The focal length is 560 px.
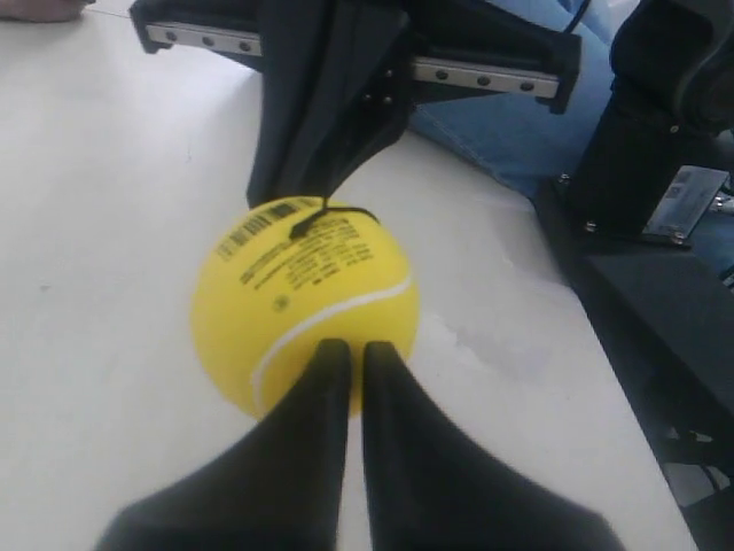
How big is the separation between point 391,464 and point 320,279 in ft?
0.208

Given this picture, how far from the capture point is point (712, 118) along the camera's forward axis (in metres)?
0.359

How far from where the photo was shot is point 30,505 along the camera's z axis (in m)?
0.224

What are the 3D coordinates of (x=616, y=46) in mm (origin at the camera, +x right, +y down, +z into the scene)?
(178, -144, 404)

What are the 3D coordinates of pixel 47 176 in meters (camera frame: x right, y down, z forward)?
(-0.221, -0.051, 0.397)

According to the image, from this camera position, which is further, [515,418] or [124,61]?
[124,61]

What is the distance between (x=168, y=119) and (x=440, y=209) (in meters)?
0.249

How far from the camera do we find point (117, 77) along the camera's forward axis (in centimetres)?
54.3

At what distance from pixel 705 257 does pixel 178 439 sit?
0.413 metres

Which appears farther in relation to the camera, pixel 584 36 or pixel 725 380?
pixel 584 36

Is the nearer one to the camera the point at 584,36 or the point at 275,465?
the point at 275,465

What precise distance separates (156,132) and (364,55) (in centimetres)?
35.7

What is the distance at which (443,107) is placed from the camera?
52.2 centimetres

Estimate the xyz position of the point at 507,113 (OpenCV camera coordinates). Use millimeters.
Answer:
(124, -118, 491)

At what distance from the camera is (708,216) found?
45.2 centimetres

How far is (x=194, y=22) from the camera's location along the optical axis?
20.3cm

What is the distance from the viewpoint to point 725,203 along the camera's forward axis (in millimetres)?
448

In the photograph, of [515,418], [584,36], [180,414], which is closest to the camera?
[180,414]

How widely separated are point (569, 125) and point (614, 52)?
0.253ft

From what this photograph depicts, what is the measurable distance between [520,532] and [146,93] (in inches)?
21.51

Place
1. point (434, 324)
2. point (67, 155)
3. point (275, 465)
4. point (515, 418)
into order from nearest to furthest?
point (275, 465) < point (515, 418) < point (434, 324) < point (67, 155)

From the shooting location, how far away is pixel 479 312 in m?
0.371

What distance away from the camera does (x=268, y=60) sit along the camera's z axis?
0.542 ft
